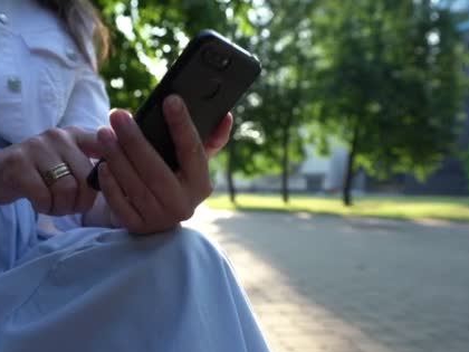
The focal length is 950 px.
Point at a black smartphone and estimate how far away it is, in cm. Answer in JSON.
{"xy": [199, 91], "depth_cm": 68.3}
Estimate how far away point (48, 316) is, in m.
0.692
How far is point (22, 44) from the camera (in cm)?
90.5
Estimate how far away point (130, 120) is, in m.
0.663
